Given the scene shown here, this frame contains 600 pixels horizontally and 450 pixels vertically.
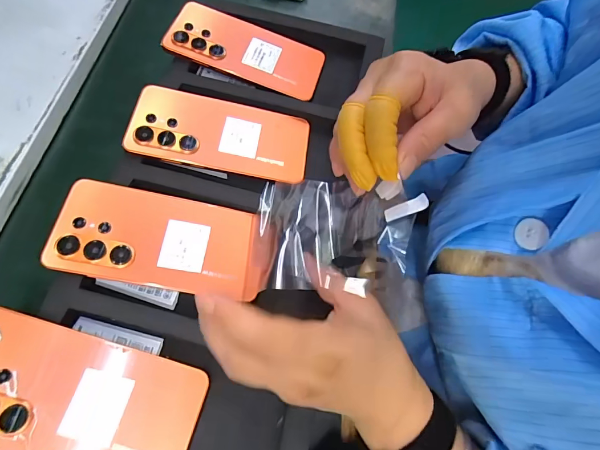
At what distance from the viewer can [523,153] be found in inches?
9.44

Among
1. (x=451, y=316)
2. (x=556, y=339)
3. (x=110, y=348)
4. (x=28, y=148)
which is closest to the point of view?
(x=556, y=339)

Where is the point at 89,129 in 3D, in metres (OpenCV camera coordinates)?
(-0.218, -0.100, 0.363)

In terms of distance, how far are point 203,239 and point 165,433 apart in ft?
0.46

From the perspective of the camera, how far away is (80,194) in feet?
0.97

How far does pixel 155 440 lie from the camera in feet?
0.88

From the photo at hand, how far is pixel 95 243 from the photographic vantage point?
29.0 centimetres

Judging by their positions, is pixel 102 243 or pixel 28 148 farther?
pixel 28 148

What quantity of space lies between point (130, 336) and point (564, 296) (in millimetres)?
296

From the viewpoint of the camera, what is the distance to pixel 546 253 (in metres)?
0.22

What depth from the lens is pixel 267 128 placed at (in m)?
0.36

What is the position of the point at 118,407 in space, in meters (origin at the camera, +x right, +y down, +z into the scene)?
(-0.128, 0.127, 0.268)

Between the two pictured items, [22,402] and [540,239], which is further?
[22,402]

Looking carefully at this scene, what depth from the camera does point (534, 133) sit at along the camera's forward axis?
0.25 metres

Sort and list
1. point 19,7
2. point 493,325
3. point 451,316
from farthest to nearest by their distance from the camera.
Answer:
point 19,7
point 451,316
point 493,325

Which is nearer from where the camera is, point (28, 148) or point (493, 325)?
point (493, 325)

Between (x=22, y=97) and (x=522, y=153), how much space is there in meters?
0.46

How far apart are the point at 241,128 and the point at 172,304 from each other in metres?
0.17

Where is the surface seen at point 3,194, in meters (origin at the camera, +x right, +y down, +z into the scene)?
(-0.265, -0.028, 0.319)

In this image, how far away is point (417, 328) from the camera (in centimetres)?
36.7

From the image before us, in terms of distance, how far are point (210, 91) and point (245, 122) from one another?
5.1cm

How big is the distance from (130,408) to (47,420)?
2.01 inches

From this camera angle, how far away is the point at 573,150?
0.21 metres
